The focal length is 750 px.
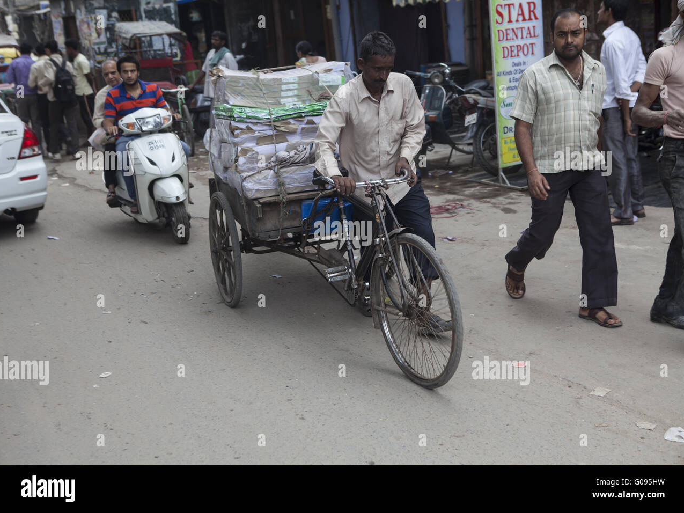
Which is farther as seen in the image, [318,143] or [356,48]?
[356,48]

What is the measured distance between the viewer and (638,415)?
356 cm

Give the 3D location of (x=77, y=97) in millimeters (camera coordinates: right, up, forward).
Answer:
(-5079, 3055, 14334)

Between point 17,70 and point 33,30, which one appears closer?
point 17,70

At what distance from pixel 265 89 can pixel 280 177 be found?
82 centimetres

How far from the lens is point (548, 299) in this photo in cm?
520

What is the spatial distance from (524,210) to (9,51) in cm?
1554

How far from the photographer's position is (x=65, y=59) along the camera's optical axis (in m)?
13.5

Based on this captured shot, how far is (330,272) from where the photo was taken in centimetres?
457

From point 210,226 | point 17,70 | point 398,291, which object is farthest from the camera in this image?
point 17,70

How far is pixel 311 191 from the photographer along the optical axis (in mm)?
4778

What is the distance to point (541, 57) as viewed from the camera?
8.25 metres

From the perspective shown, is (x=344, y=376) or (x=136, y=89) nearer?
(x=344, y=376)

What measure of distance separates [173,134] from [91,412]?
4076mm

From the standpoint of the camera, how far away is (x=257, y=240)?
519 centimetres

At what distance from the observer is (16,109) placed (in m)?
14.0

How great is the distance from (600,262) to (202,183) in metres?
7.00

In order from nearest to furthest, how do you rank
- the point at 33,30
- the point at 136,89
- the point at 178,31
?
the point at 136,89
the point at 178,31
the point at 33,30

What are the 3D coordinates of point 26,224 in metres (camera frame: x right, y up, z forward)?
(-3.53, 0.36, 8.35)

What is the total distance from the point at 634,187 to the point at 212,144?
12.5ft

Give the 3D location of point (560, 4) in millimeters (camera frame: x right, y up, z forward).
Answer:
(3137, 3626, 10715)

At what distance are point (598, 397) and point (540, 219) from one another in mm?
1383

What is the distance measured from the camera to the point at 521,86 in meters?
4.66
